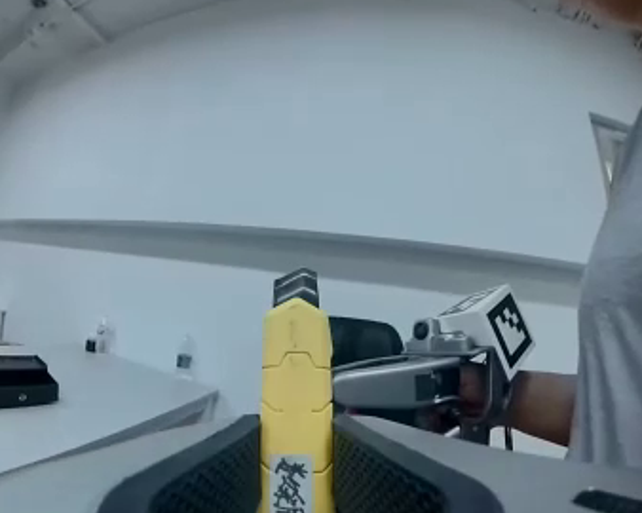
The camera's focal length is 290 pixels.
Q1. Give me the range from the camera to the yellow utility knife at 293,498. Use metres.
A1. 0.08

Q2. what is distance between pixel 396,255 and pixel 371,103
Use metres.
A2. 0.67

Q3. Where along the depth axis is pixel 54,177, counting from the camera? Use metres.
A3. 1.45

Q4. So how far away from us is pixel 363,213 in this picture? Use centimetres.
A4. 109

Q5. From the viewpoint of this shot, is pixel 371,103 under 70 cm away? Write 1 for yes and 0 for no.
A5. 0

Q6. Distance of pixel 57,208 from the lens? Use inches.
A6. 54

